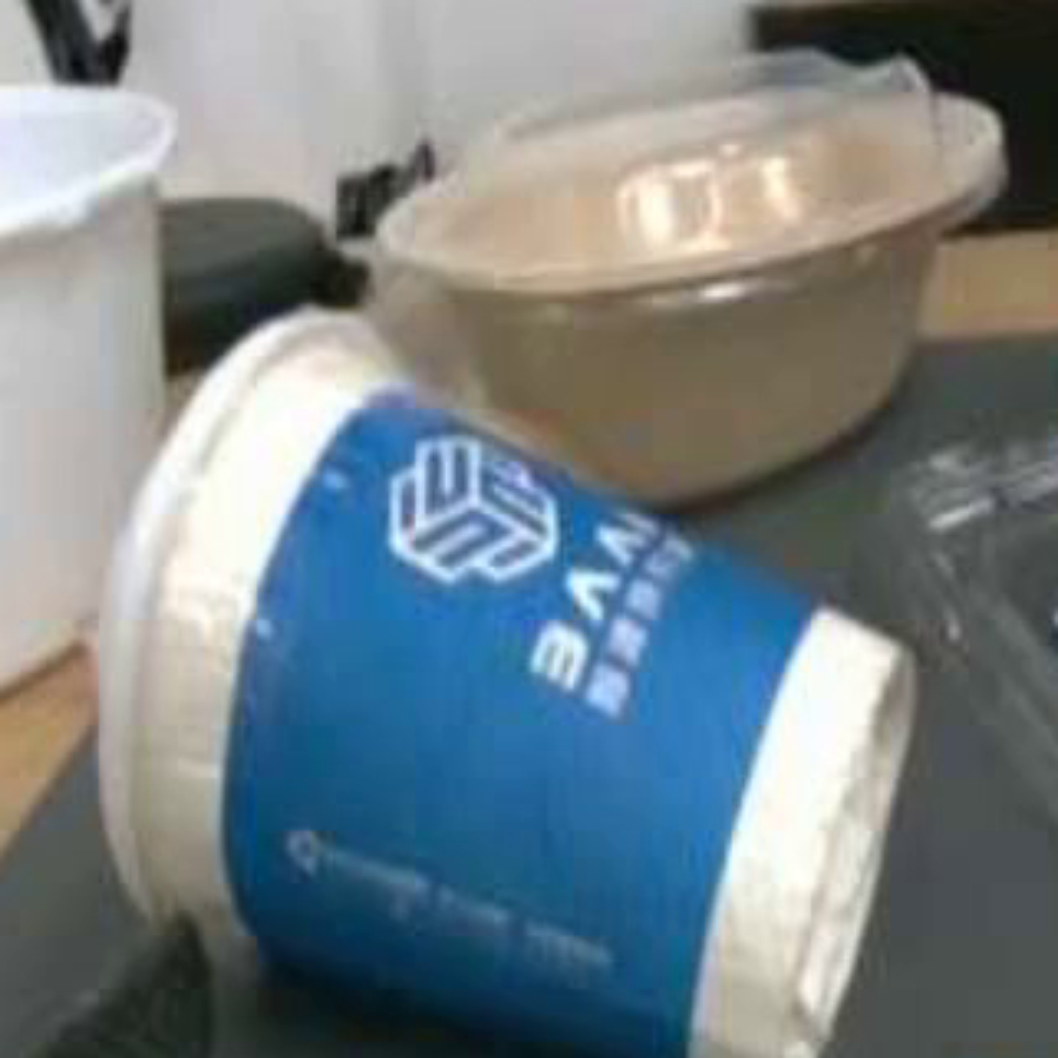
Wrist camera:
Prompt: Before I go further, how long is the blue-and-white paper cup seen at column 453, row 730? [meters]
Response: 0.131 m

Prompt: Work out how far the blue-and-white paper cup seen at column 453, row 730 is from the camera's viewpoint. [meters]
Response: 0.248 m

